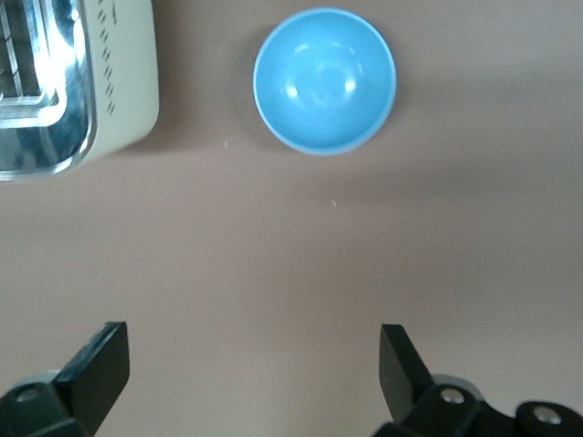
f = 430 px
Question: Along the tool's pointing axis, how far past the tip is the blue bowl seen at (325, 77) (inches)? Use a full sentence.
Answer: The forward distance from the fingertips along the tool axis to the blue bowl is 11.6 inches.

Question: Before grasping the blue bowl, what lateral and vertical alignment move is needed (inches)? Use a full sentence.
Answer: Along its own axes, the gripper should go toward the blue bowl by 2.2 inches to the right and 6.0 inches up.

